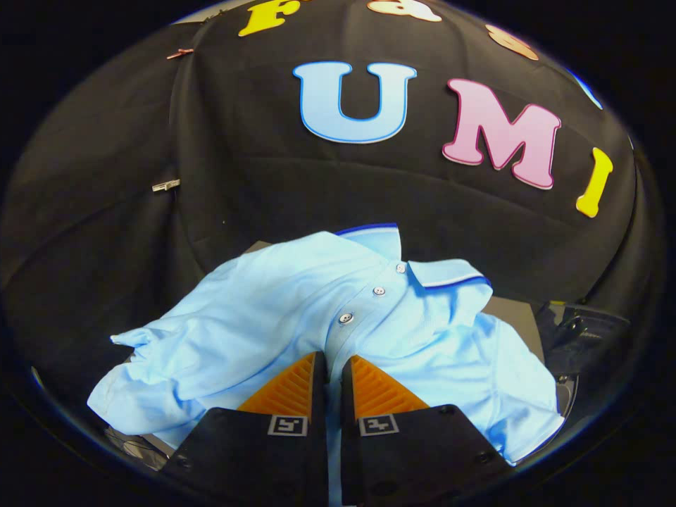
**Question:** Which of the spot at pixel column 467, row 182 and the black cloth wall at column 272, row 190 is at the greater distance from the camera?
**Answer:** black cloth wall at column 272, row 190

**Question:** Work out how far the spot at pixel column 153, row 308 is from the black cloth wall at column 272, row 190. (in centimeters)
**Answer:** 67.4

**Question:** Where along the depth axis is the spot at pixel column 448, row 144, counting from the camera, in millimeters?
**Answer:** 494

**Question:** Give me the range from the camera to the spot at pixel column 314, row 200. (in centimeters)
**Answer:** 65.9

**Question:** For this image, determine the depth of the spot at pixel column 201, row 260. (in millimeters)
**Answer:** 782

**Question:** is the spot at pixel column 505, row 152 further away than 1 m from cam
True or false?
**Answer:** false

